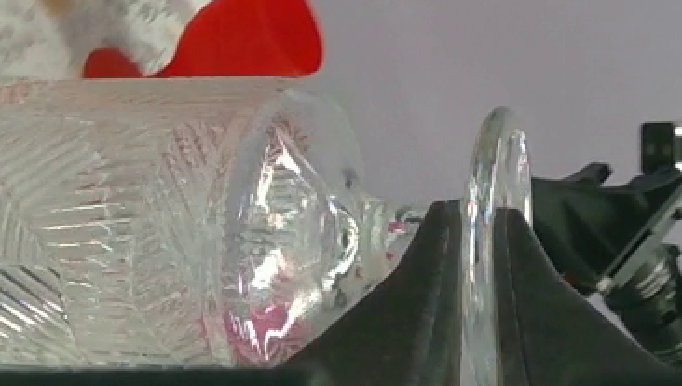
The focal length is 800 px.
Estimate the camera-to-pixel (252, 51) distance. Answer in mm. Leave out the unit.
591
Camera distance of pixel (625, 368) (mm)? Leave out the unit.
72
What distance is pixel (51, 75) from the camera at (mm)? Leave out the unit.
627
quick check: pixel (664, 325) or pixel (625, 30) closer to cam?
pixel (664, 325)
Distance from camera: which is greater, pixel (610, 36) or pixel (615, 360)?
pixel (610, 36)
